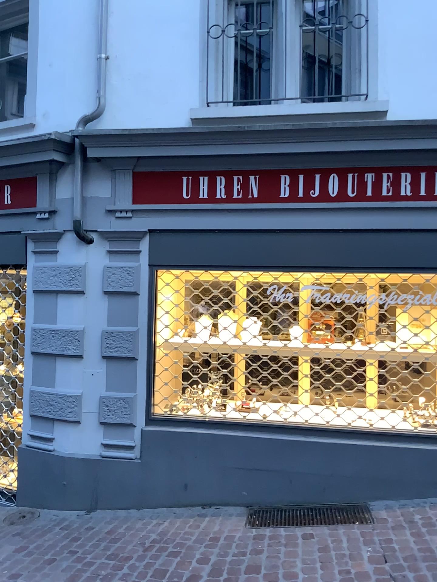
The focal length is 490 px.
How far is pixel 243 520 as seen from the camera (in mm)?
3559

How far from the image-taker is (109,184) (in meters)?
4.07

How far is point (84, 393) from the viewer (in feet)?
13.5

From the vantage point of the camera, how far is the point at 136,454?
3.98 meters

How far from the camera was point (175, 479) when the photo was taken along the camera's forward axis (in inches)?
155

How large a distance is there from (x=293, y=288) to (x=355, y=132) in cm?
128

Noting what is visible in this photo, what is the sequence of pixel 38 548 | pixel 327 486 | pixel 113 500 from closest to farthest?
pixel 38 548, pixel 327 486, pixel 113 500

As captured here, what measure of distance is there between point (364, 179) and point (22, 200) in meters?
2.97

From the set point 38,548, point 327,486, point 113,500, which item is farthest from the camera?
point 113,500

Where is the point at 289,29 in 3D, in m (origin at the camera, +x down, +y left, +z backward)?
(-2.03, -0.57, -3.86)

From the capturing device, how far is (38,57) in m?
4.34

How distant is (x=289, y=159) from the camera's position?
150 inches

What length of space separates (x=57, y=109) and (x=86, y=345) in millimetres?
2100

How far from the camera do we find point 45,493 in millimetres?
4148

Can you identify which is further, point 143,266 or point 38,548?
point 143,266

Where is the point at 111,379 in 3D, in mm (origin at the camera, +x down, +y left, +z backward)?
(798, 889, -4070)

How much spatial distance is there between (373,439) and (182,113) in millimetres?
3008

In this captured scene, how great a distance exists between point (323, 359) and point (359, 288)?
25.3 inches

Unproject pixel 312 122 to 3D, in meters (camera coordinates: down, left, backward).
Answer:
(-1.23, -0.71, -3.67)

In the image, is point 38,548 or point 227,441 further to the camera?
point 227,441

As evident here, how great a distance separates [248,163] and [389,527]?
2.81 m

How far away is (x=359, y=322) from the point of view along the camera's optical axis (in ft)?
13.0
